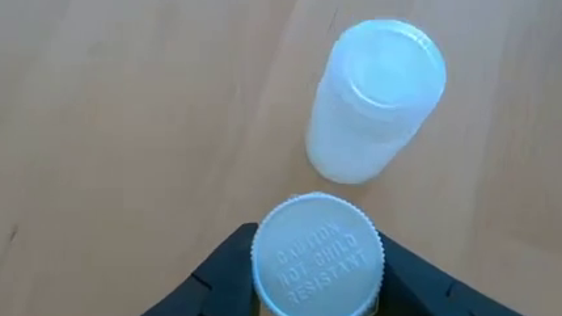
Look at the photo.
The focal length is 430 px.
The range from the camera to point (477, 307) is 6.3 centimetres.
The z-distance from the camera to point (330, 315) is 7.9 centimetres.
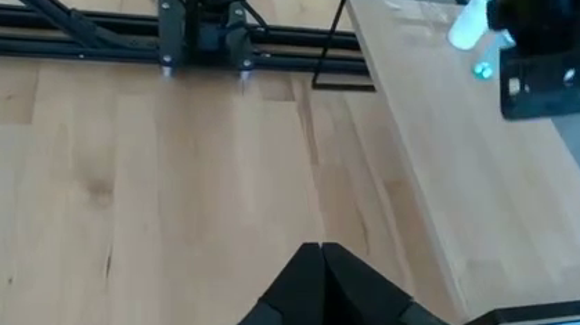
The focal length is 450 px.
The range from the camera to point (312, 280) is 8.2 centimetres.
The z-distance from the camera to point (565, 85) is 27.8 centimetres.
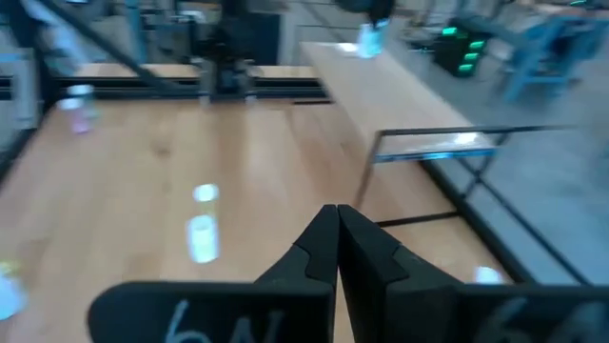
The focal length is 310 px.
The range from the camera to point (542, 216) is 188.0 centimetres.
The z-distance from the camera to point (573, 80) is 381.1 centimetres.
